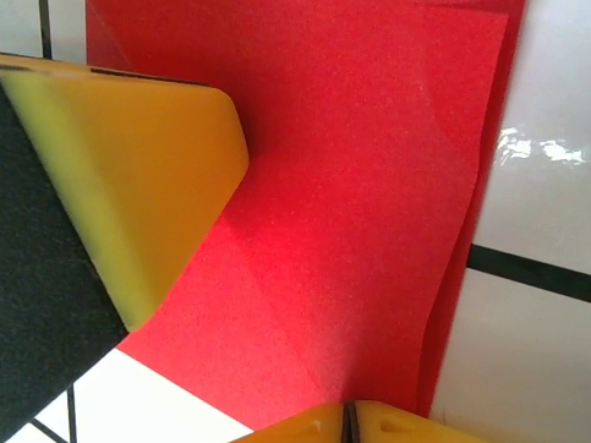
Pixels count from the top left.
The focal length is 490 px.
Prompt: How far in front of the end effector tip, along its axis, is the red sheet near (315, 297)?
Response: roughly 11 millimeters

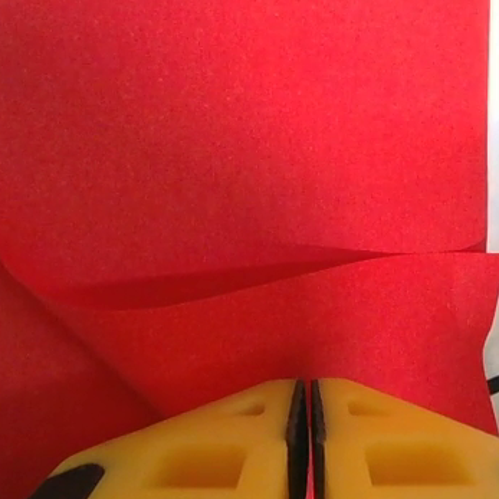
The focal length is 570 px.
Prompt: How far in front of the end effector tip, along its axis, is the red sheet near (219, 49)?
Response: roughly 16 millimeters

